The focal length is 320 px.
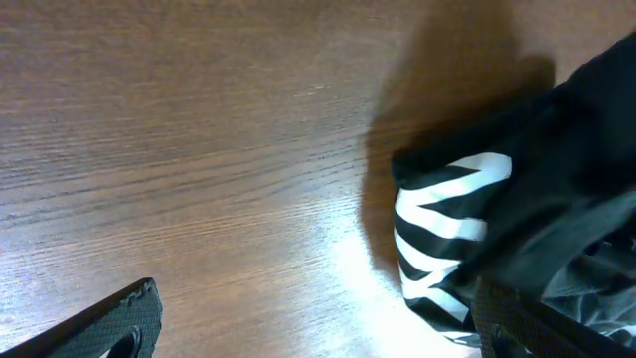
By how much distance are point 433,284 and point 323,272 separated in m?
0.083

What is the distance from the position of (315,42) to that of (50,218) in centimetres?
16.7

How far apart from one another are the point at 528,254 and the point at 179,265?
21.6 centimetres

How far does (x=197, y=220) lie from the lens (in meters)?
0.195

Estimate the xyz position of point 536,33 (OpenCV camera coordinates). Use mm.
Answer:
(161, -109, 237)

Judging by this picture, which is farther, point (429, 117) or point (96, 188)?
point (429, 117)

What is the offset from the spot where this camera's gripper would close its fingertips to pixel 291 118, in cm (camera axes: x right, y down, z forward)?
(-1.5, -7.0, 9.6)

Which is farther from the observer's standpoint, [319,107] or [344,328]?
[344,328]

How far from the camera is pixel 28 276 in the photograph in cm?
17.1

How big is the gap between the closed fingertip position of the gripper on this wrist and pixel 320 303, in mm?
184

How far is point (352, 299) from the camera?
28.0cm

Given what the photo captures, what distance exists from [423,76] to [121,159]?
0.188 meters

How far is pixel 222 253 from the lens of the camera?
8.29 inches

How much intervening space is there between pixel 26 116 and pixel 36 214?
0.163ft

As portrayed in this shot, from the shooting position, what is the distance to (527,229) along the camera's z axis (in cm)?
19.4

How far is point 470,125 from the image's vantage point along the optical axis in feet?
0.751

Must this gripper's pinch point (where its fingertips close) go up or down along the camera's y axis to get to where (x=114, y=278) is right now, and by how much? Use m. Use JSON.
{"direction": "down", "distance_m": 0.025}

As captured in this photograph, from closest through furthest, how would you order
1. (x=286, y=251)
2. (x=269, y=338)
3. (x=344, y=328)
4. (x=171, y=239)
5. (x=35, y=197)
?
(x=35, y=197)
(x=171, y=239)
(x=286, y=251)
(x=269, y=338)
(x=344, y=328)

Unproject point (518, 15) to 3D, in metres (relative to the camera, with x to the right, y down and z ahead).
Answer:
(0.140, -0.115, 0.224)

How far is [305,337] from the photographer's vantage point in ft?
0.909

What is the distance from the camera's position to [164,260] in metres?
0.197

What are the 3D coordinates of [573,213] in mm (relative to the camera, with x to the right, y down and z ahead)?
(146, 19, 182)

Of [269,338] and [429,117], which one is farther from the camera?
[269,338]

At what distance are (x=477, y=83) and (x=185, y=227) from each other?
223mm

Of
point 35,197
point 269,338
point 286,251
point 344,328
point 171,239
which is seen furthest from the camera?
point 344,328

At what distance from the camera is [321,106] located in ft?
0.641

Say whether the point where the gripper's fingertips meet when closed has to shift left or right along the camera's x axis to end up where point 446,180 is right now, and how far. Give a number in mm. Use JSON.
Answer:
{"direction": "right", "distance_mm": 82}
